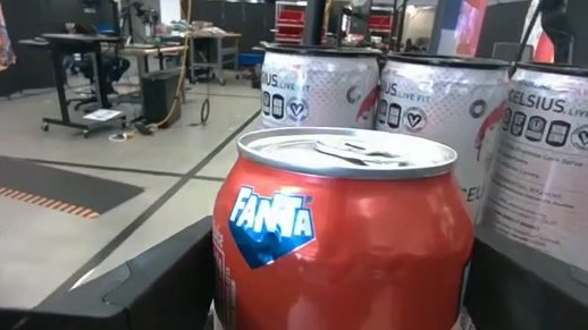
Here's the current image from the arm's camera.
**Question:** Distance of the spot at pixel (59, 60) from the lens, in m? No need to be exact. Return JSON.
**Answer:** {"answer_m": 3.6}

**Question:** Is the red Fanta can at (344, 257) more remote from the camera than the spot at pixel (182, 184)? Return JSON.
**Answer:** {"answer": false}

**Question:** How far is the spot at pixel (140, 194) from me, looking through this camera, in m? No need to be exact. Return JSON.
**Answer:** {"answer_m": 2.6}

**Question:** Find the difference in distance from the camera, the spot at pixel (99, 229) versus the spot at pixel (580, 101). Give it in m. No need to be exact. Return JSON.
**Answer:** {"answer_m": 2.0}

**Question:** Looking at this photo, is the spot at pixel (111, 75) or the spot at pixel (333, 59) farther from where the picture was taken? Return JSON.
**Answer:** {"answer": "spot at pixel (111, 75)"}

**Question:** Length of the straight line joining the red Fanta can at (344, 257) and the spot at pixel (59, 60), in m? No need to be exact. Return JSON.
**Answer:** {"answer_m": 4.3}

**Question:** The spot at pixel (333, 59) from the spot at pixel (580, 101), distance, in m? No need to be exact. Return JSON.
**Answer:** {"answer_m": 0.1}

